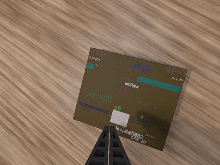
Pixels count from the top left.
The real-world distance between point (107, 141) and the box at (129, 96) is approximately 89 mm.
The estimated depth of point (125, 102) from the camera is 196 mm.
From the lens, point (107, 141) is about 117 mm away.
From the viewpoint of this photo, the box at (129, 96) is 195 mm away.
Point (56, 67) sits 255 mm from the camera.
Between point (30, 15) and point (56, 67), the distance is 120 mm.
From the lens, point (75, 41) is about 245 mm away.
